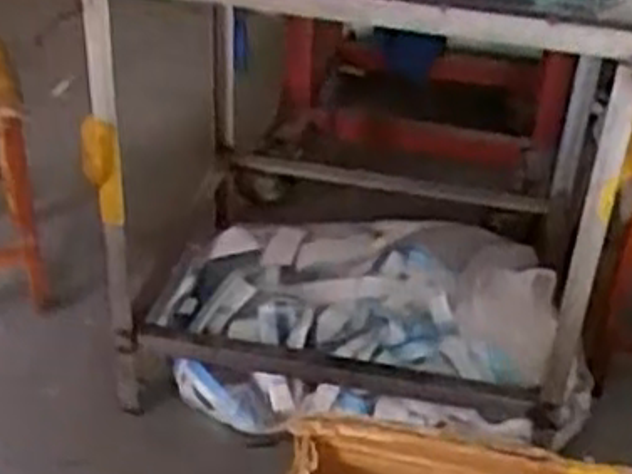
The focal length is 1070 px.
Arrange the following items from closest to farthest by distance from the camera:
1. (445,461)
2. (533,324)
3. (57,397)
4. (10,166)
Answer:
(445,461), (533,324), (57,397), (10,166)

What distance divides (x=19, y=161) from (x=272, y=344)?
693mm

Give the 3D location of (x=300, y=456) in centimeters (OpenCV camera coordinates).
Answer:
(-1.4, 19.7, 95.0)

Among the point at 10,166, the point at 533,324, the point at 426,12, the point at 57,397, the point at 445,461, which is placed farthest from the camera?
the point at 10,166

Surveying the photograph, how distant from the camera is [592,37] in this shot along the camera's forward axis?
1.289 metres

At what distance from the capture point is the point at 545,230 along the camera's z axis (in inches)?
82.49

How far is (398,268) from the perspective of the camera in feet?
5.941

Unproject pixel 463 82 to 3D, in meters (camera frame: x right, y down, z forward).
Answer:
(0.318, -0.333, 2.308)

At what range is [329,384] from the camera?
5.577 ft

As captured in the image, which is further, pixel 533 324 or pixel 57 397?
pixel 57 397

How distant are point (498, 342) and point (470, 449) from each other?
29.95 inches

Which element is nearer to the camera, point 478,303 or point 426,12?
point 426,12

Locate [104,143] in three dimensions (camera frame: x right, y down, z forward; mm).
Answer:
(-296, -131, 1506)

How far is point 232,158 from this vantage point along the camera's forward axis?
205.7 centimetres

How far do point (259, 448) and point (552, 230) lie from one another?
0.748 m

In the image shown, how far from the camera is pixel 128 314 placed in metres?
1.726

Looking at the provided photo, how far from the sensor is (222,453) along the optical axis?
5.729 feet

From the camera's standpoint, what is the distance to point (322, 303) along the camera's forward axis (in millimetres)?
1791

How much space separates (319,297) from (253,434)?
0.830 ft

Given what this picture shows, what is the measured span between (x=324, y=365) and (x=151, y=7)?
107.8cm

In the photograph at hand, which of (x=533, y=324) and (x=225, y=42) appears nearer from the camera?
(x=533, y=324)

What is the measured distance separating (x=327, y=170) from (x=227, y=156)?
0.205 meters

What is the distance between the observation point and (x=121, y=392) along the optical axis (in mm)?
1801
